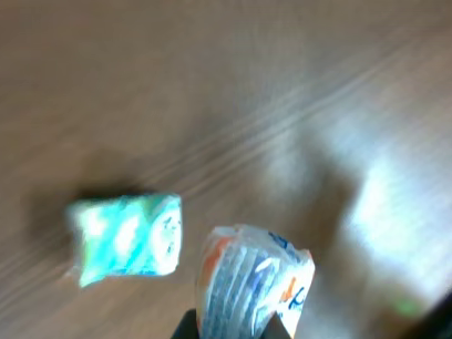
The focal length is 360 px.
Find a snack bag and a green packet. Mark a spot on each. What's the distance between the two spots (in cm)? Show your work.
Snack bag: pixel (256, 276), depth ≈ 8.1 cm
Green packet: pixel (125, 226), depth ≈ 24.4 cm
Offset in the image plane ≈ 7.8 cm
Depth offset = 24.4 - 8.1 = 16.3 cm
Distance = sqrt(offset in the image plane^2 + depth offset^2) = sqrt(7.8^2 + 16.3^2) = 18.1 cm
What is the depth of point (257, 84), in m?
0.296
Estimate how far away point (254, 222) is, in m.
0.322
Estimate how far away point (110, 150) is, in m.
0.259
